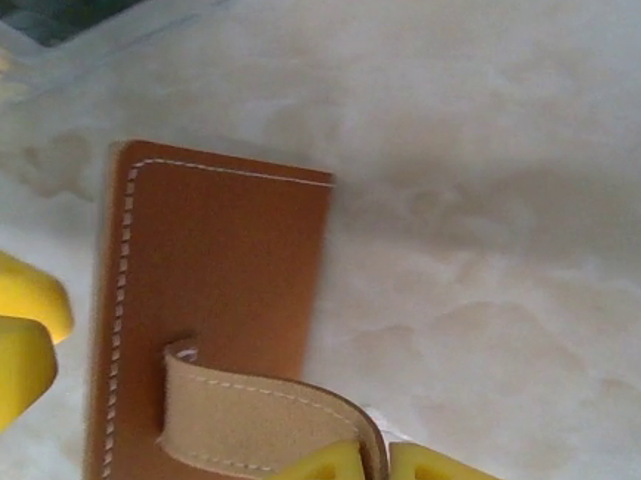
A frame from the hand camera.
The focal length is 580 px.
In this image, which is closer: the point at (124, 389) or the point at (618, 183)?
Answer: the point at (124, 389)
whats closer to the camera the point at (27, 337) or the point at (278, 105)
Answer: the point at (27, 337)
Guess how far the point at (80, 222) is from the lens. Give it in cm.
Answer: 23.4 centimeters
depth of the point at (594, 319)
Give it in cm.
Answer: 14.3 centimeters
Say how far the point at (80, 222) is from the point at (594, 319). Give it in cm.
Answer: 18.9 centimeters
